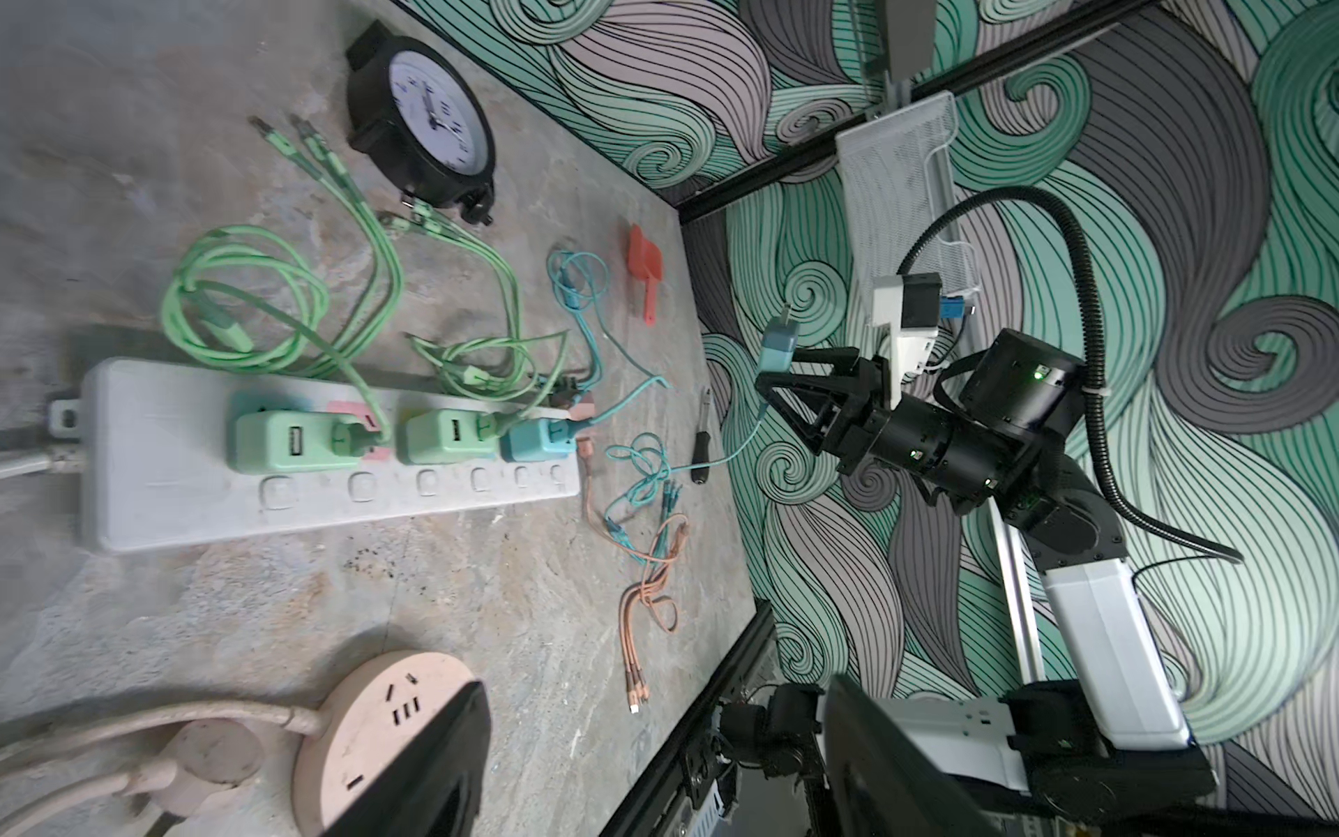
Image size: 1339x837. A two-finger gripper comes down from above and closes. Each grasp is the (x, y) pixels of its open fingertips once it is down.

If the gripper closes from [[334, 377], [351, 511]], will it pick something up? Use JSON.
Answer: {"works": true}

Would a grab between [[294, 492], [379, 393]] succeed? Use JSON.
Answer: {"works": true}

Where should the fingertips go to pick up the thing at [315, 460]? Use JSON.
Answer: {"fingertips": [[324, 402], [328, 485]]}

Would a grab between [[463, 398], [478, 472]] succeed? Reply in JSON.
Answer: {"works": true}

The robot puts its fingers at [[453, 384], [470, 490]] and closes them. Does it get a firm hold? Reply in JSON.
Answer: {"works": true}

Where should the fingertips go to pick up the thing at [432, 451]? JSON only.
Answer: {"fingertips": [[465, 399], [475, 474]]}

